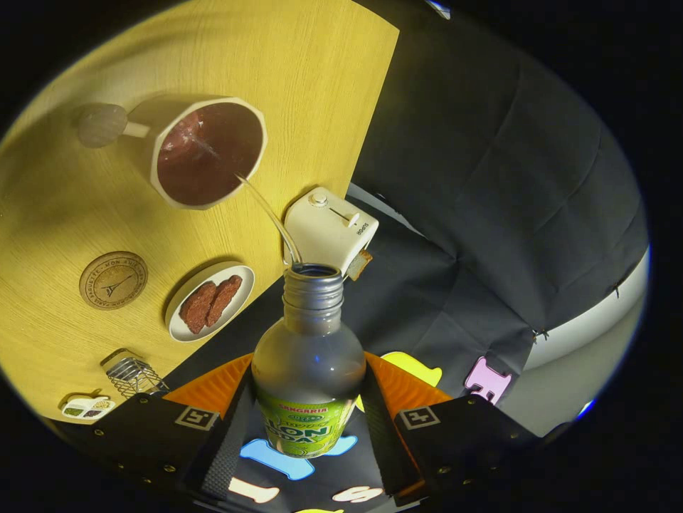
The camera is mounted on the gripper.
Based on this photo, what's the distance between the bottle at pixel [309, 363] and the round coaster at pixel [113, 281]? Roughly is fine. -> about 0.24 meters
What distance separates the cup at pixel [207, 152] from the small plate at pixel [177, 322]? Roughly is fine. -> about 0.32 meters
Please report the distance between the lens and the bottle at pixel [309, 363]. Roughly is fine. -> about 0.10 meters
